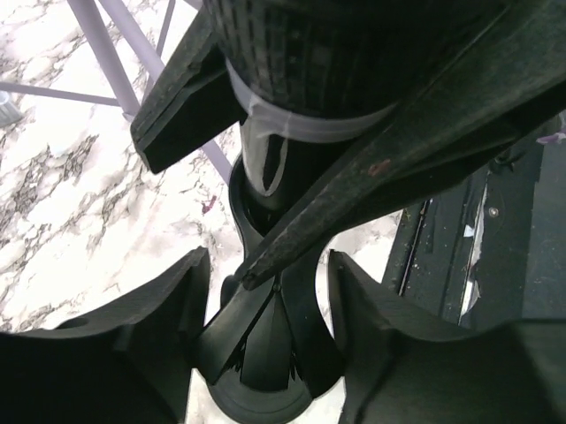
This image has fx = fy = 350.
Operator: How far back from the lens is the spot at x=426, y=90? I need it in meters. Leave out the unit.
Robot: 0.062
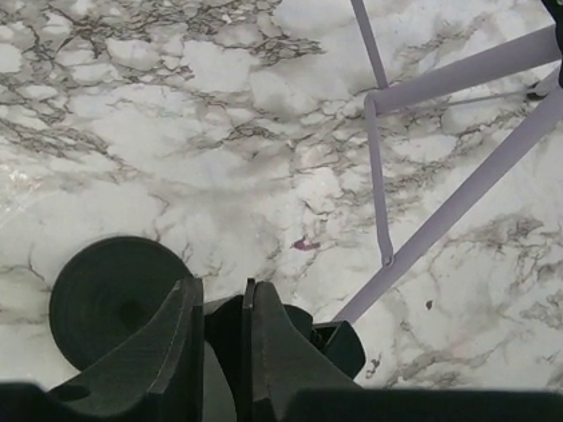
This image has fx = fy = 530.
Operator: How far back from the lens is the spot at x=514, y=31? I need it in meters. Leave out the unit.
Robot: 0.562
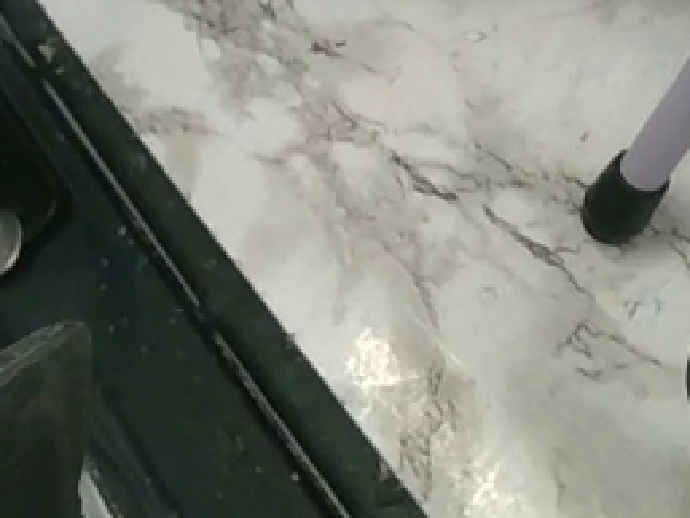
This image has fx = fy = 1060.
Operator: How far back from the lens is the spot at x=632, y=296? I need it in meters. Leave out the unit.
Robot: 0.299
